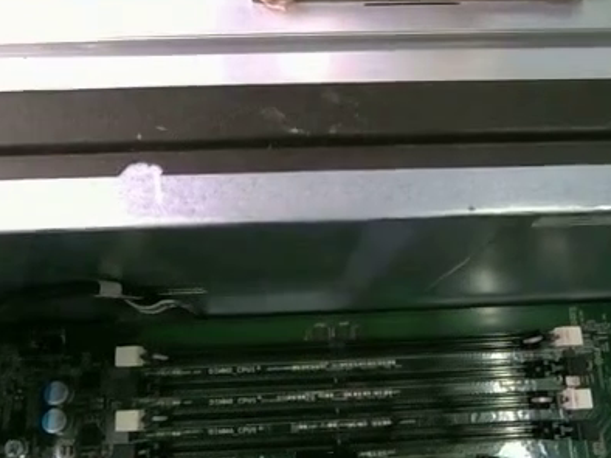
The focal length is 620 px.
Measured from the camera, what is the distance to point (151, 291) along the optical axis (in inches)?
7.45

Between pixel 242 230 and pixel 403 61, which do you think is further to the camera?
pixel 403 61

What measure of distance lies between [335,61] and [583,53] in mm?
113

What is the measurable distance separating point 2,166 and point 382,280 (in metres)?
0.12

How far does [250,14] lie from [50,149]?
217 millimetres

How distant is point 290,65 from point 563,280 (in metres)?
0.14

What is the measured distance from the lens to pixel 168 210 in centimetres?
7.7

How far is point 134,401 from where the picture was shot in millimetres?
199

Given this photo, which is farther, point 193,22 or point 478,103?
point 193,22

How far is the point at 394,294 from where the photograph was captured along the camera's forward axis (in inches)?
7.70

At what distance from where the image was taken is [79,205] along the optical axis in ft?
0.25

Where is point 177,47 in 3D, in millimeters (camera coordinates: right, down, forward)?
(-56, -79, 269)

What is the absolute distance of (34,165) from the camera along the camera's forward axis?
0.253 feet

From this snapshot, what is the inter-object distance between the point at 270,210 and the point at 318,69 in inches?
7.95

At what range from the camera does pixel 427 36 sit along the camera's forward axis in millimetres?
278

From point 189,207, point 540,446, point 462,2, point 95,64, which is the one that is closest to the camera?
point 189,207

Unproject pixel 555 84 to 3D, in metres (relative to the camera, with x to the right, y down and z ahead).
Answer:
(0.033, -0.019, 0.082)

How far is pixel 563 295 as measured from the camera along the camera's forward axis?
217mm

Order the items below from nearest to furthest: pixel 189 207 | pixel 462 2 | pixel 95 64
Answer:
pixel 189 207 → pixel 95 64 → pixel 462 2

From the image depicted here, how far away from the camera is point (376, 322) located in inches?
8.72

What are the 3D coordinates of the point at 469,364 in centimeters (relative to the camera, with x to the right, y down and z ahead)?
(5.8, 4.8, 21.9)

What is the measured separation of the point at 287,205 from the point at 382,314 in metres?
0.15

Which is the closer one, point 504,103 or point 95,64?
point 504,103
